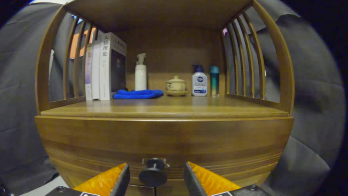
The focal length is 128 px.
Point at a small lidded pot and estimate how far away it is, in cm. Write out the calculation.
Pixel: (175, 85)
Endpoints: (166, 85), (186, 85)
Span in pixels = 186 - 166 = 20 px
Physical span ≈ 7.0 cm
Depth = focal length · physical span / span in pixels = 128 · 7.0 / 20 = 44.8 cm
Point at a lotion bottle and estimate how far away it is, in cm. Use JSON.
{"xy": [199, 81], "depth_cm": 44.4}
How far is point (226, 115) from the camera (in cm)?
16.4
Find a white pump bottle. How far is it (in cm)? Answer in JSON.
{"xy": [140, 72], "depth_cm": 44.9}
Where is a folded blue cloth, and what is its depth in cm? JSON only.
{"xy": [137, 94], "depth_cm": 38.4}
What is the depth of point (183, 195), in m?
0.202
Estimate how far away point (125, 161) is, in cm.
19.2
